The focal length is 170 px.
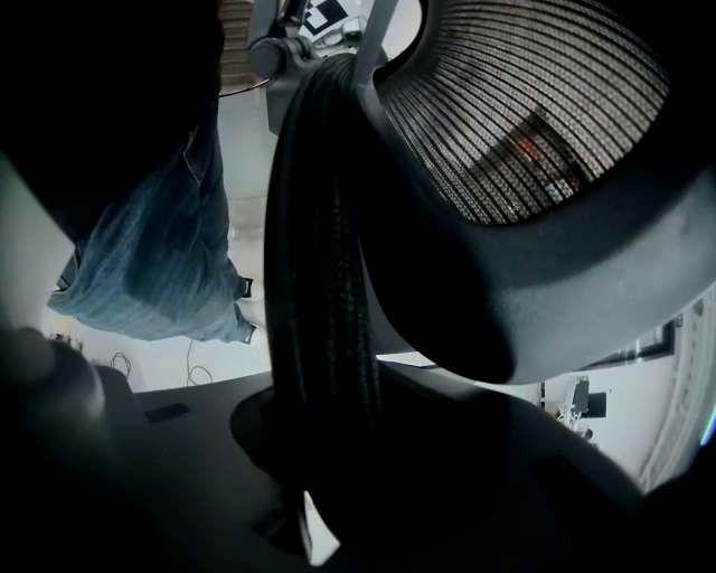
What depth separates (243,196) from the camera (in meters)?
0.81

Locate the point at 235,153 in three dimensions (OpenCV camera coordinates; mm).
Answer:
(-571, -610, 594)

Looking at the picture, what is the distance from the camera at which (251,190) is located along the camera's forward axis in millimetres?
796

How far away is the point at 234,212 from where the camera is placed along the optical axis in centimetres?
89.1

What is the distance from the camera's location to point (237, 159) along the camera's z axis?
2.039 feet

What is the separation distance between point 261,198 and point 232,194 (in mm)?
175

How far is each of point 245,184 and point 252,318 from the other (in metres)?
0.75

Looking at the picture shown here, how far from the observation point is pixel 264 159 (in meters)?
0.66

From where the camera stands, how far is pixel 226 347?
797 mm

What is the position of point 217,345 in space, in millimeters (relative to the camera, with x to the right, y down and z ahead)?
(-789, 369, 782)

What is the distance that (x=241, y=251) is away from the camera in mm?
966

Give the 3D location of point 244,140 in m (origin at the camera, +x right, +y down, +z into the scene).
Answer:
(-0.504, -0.643, 0.554)

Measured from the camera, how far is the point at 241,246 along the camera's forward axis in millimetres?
973

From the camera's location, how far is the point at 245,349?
82.9cm
